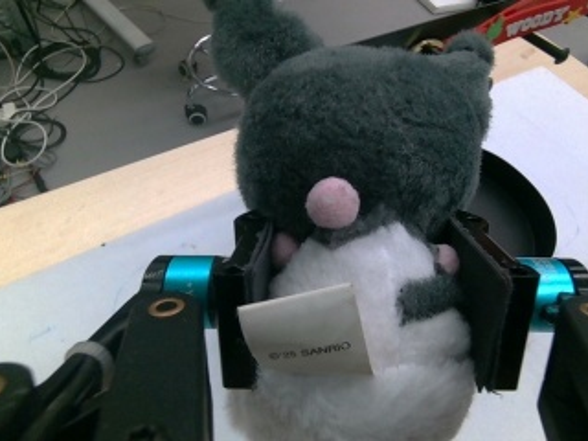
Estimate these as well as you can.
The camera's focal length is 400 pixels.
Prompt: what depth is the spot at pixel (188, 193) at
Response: 36.8 cm

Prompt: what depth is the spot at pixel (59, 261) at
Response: 32.1 cm

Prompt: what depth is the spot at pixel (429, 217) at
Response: 8.8 cm

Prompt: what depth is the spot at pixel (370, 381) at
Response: 7.3 cm

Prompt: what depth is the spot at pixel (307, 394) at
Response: 7.5 cm

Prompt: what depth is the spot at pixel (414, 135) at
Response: 8.2 cm

